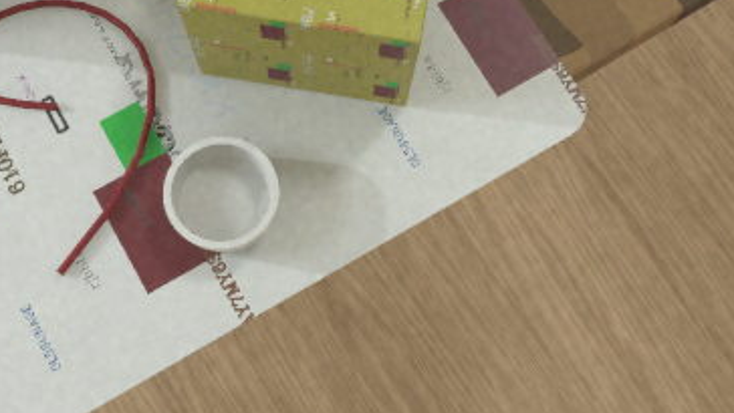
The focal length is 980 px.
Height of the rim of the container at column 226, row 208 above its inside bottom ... 18 mm
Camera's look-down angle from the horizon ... 77 degrees
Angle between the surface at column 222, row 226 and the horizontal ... 0 degrees
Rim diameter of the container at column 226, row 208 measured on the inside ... 50 mm
